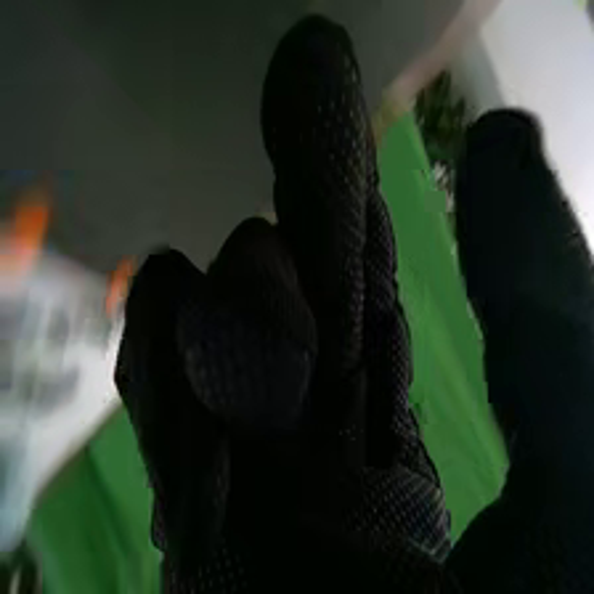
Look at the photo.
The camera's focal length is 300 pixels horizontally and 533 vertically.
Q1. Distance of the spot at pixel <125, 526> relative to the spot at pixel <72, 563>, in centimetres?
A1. Somewhere around 18.4 centimetres.

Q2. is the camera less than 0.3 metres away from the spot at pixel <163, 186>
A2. Yes.

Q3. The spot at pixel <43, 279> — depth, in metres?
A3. 0.148 metres from the camera.

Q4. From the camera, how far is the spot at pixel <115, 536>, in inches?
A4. 47.5 inches or so.

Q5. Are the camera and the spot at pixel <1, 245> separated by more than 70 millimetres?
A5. Yes.

